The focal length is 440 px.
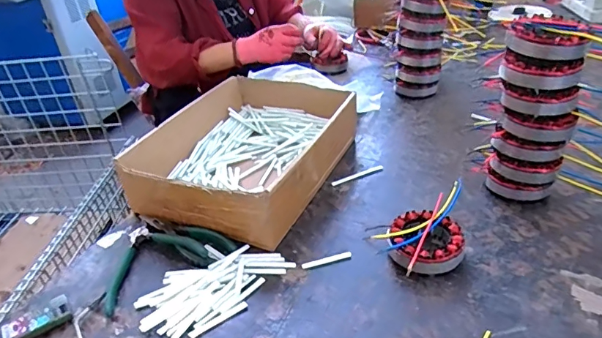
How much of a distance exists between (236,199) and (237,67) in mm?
566

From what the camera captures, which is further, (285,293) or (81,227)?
(81,227)

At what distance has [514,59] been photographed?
523 mm

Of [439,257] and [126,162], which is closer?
[439,257]

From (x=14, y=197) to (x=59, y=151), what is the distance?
27.3cm

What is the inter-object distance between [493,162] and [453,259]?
0.175 metres

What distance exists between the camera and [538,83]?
0.518m

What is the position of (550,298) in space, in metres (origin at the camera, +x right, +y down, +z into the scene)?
(0.261, 0.135, 0.464)

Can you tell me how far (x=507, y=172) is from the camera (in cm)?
58.5

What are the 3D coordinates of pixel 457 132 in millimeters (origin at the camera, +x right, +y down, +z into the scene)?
(268, -62, 760)

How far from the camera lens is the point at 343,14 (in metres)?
1.475

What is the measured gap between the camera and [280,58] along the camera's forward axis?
3.140ft

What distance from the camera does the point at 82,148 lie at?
4.350 feet

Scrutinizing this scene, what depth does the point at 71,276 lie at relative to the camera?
1.765 feet

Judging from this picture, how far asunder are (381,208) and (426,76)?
37.2 cm

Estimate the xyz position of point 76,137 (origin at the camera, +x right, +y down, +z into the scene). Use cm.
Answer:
(-64.4, -8.9, 127.3)

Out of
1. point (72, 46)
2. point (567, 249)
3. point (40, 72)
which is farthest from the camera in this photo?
point (72, 46)

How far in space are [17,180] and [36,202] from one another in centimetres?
9.1

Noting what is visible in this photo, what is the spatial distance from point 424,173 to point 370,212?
0.126m

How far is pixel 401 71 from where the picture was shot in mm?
868

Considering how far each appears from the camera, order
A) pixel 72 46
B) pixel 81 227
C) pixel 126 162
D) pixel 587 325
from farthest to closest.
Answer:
pixel 72 46, pixel 81 227, pixel 126 162, pixel 587 325

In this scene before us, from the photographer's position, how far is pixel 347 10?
57.49 inches
